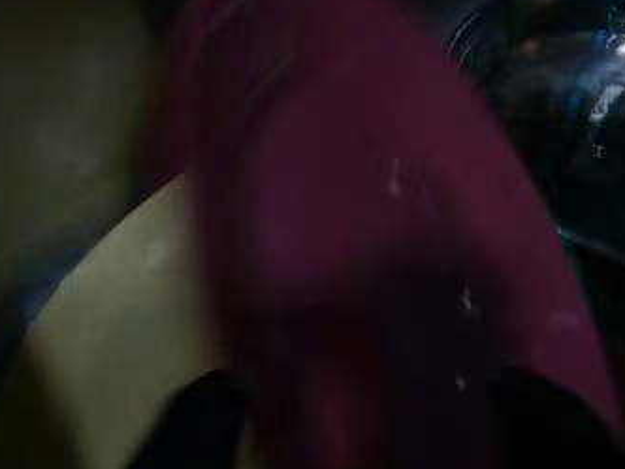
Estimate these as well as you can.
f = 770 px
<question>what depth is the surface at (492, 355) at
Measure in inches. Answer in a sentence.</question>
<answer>The surface at (492, 355) is at a depth of 9.1 in.</answer>
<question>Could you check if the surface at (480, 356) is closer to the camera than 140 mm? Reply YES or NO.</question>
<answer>NO</answer>
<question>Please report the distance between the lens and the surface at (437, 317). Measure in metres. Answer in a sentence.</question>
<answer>The surface at (437, 317) appears at a camera distance of 0.215 m.</answer>
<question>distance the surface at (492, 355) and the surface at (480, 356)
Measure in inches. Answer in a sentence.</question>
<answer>The direct distance between the surface at (492, 355) and the surface at (480, 356) works out to 0.4 in.</answer>
